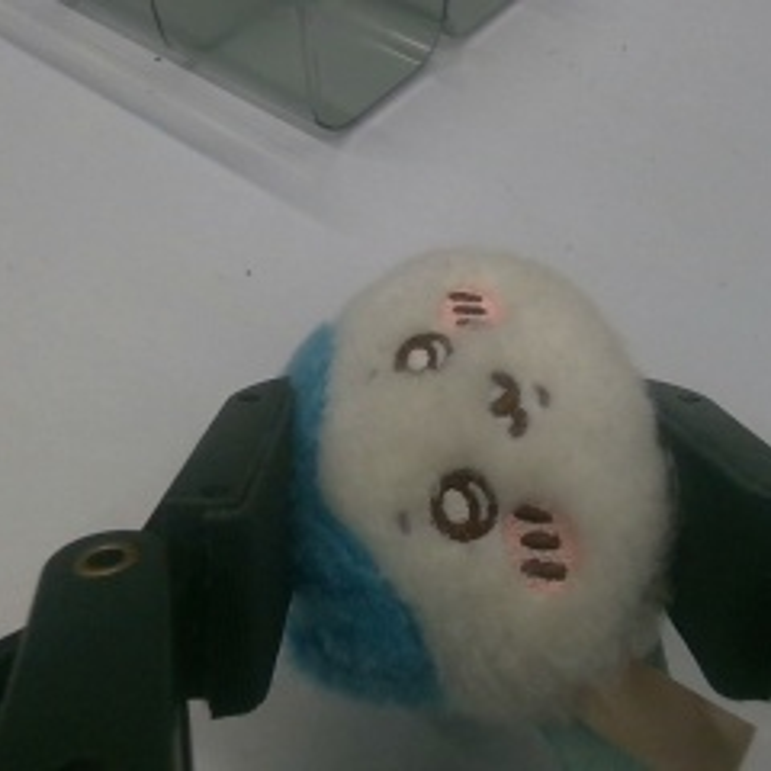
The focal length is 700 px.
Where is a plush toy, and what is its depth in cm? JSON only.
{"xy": [486, 522], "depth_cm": 7.3}
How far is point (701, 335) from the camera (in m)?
0.163
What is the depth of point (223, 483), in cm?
7.1
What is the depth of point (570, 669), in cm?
7.3
